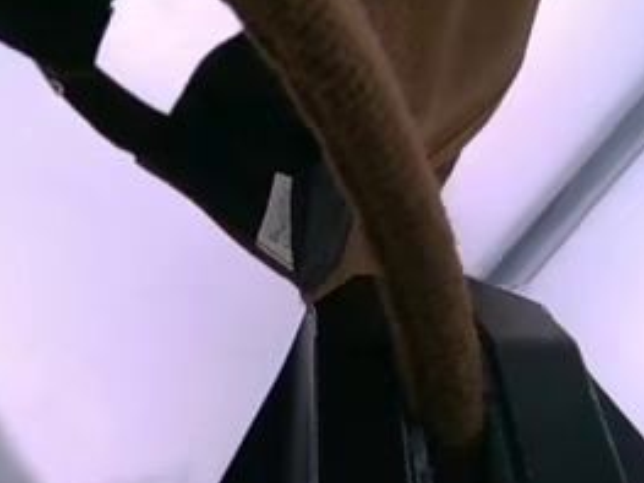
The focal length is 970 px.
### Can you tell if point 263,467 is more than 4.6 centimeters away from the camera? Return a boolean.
True

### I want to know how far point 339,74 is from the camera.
The camera is 6.4 centimeters from point 339,74.

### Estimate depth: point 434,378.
It's 7.1 centimeters away.

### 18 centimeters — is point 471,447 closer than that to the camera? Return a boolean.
True

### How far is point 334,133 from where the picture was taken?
Somewhere near 6.5 centimeters.

